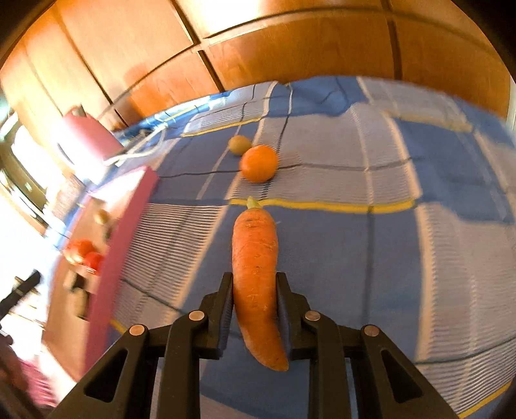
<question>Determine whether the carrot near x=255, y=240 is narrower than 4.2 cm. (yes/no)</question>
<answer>Yes</answer>
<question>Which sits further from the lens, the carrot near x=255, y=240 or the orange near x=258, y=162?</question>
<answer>The orange</answer>
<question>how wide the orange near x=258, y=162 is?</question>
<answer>3.7 cm</answer>
